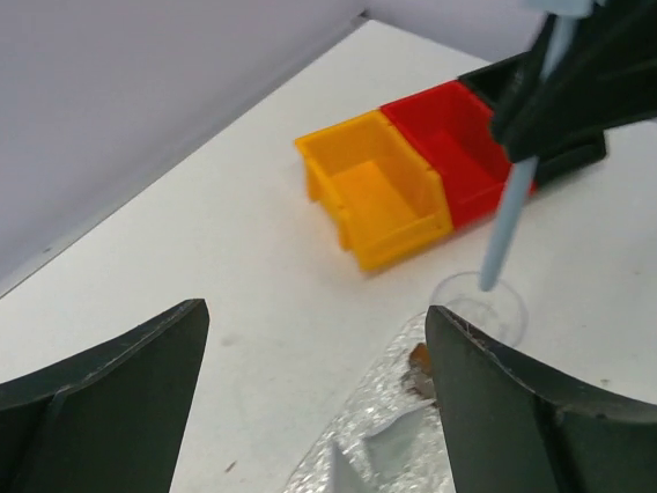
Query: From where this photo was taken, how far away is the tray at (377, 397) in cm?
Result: 44.7 centimetres
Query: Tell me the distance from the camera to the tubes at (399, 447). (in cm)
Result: 41.8 centimetres
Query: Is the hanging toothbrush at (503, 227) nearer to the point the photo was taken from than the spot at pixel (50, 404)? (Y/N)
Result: N
